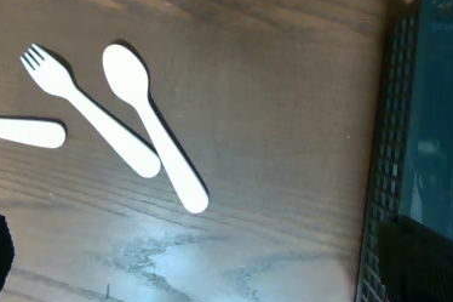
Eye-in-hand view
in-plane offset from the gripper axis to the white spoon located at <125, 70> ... 5 centimetres to the left, then 6 centimetres down
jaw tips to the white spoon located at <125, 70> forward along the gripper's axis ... 25 centimetres
